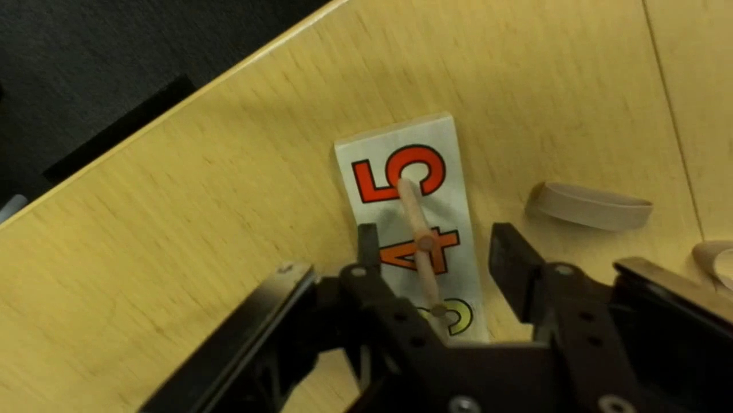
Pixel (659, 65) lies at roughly 0.182 m from the camera.
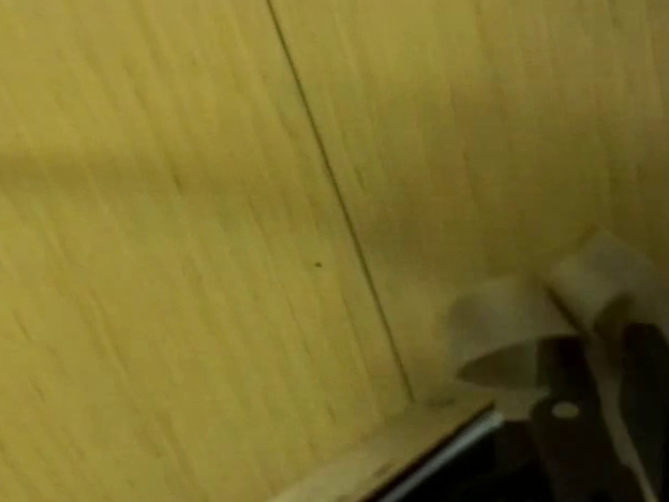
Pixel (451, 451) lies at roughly 0.113 m from the camera.
